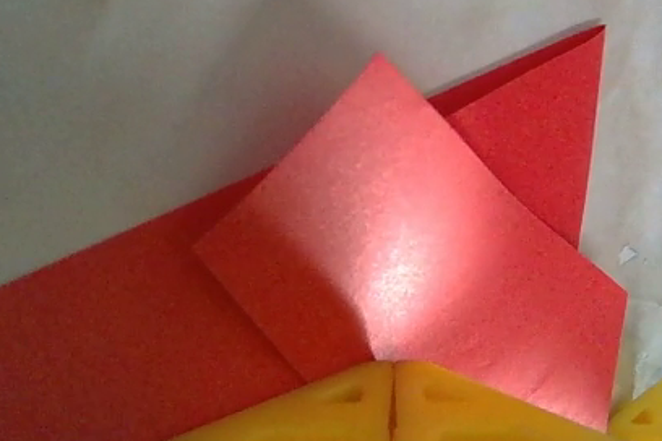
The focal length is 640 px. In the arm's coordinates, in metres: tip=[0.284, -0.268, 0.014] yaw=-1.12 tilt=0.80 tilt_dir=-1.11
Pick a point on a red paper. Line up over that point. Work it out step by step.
Red paper: at (382, 247)
Where the gripper would land: (387, 388)
Offset right in the picture ≈ -0.003 m
Offset up in the picture ≈ 0.027 m
Picture right, in the arm's axes = (cos(yaw), sin(yaw)) = (cos(-1.12), sin(-1.12)) = (0.436, -0.900)
Picture up, in the arm's axes = (-sin(yaw), cos(yaw)) = (0.900, 0.436)
Move = offset right · picture right + offset up · picture up = -0.003 · (0.436, -0.900) + 0.027 · (0.900, 0.436) = (0.023, 0.014) m
Goal = tip + move = (0.284, -0.268) + (0.023, 0.014) = (0.307, -0.254) m
Length of the move = √(0.023² + 0.014²) = 0.027 m
Lined up before the move (within 0.02 m)? 0.027 ≥ 0.02, so no
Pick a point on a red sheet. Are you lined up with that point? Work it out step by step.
Red sheet: at (117, 347)
Where the gripper would land: (387, 388)
Offset right in the picture ≈ -0.036 m
Offset up in the picture ≈ 0.030 m
Picture right, in the arm's axes = (cos(yaw), sin(yaw)) = (cos(-1.12), sin(-1.12)) = (0.436, -0.900)
Picture up, in the arm's axes = (-sin(yaw), cos(yaw)) = (0.900, 0.436)
Move = offset right · picture right + offset up · picture up = -0.036 · (0.436, -0.900) + 0.030 · (0.900, 0.436) = (0.011, 0.045) m
Goal = tip + move = (0.284, -0.268) + (0.011, 0.045) = (0.295, -0.223) m
Length of the move = √(0.011² + 0.045²) = 0.046 m
Lined up (within 0.02 m)? 0.046 ≥ 0.02, so no
